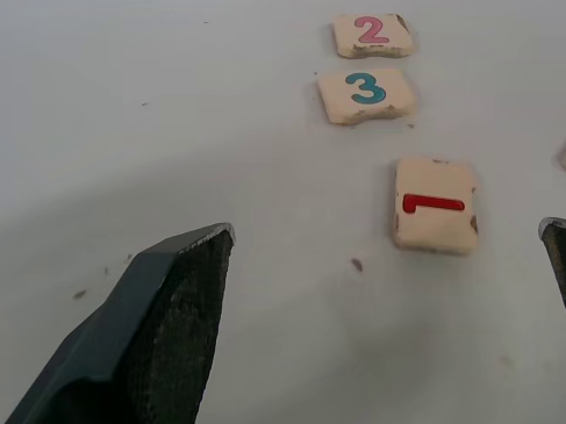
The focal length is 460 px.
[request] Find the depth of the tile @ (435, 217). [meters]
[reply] ~0.154 meters.
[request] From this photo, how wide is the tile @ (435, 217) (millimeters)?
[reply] ~26 millimeters.
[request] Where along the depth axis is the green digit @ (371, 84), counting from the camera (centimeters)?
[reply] ~19.0 centimeters.
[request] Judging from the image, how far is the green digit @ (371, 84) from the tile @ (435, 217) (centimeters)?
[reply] ~6.7 centimeters.
